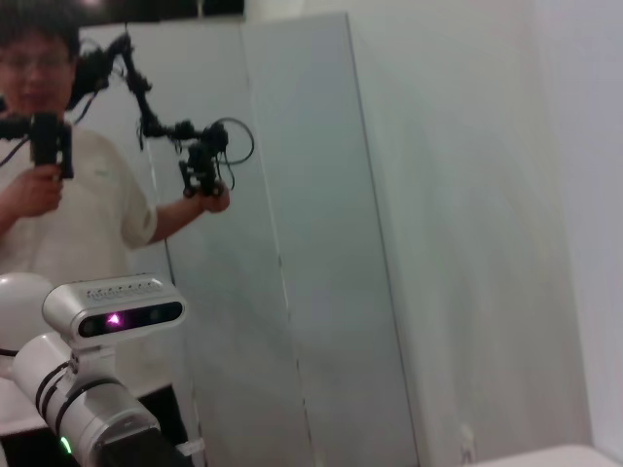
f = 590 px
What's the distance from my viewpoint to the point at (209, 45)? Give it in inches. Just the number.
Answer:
75.0
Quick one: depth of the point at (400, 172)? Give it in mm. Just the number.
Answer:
1715
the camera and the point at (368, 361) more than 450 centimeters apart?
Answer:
no
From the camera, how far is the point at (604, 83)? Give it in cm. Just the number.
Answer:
62.4
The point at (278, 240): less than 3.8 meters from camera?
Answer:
yes
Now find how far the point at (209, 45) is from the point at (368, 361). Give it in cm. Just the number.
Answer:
114.0
